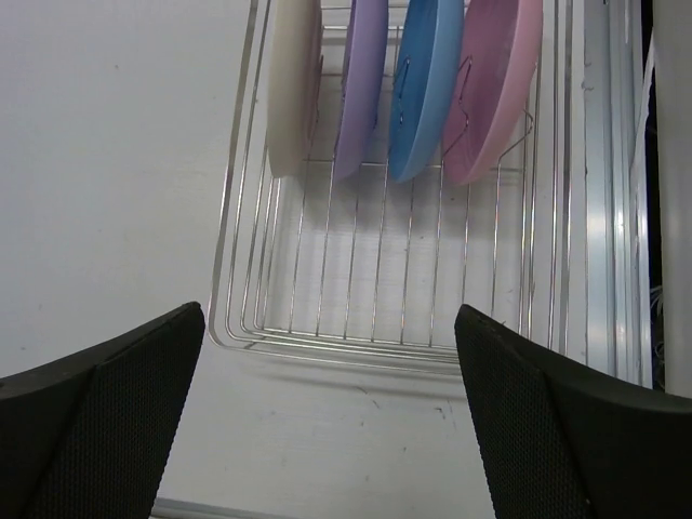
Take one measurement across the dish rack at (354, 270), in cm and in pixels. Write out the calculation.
True size ≈ 41.7 cm
Opposite edges: (225, 187), (588, 187)
Size in pixels = 588 - 225 = 363 px
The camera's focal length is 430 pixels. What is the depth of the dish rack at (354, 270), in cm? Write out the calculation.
Distance = focal length × true size / size in pixels = 430 × 41.7 / 363 = 49.4 cm
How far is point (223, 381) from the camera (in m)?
0.48
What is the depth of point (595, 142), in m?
0.47
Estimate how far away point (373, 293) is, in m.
0.47
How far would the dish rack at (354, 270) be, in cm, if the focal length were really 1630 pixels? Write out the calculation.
Distance = focal length × true size / size in pixels = 1630 × 41.7 / 363 = 187.2 cm
